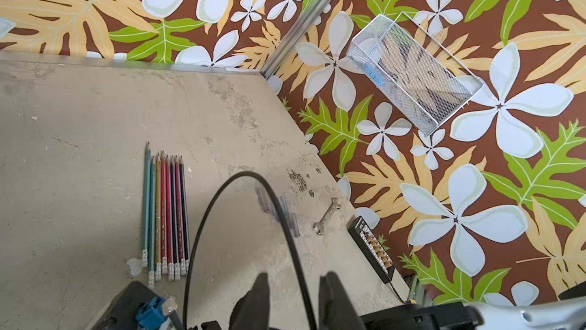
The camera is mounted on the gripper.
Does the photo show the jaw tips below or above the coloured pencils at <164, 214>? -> Below.
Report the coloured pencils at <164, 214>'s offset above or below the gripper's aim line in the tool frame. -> Down 18.8 cm.
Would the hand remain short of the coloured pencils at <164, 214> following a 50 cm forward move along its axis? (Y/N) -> N.
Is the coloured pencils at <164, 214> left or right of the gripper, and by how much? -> Left 19.0 cm.
